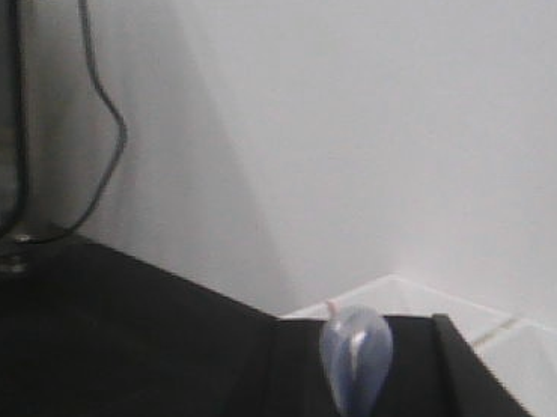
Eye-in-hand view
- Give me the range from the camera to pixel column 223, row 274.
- Somewhere near 1.047 m.
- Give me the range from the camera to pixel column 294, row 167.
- Somewhere near 0.918 m.
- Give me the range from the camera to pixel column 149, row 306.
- Somewhere near 1.012 m.
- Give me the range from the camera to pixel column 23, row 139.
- Somewhere near 1.066 m.
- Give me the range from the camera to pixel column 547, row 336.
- Somewhere near 0.708 m.
